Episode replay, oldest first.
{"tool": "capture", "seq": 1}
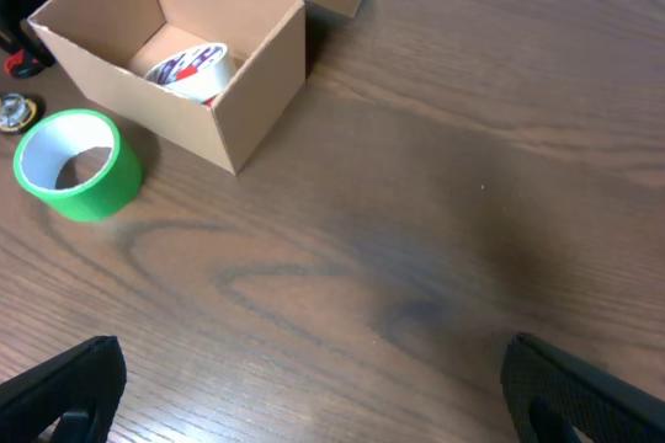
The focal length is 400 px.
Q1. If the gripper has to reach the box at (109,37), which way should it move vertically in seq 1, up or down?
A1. up

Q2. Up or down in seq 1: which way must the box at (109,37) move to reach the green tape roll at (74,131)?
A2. down

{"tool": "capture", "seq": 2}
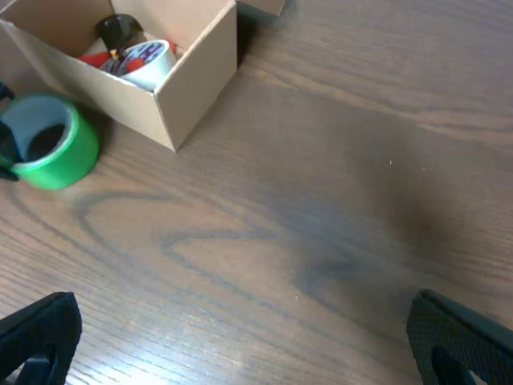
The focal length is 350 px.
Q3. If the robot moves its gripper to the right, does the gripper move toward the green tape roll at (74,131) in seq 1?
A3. no

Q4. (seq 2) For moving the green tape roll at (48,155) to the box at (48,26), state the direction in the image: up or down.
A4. up

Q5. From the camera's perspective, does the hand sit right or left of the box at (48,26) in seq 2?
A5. right

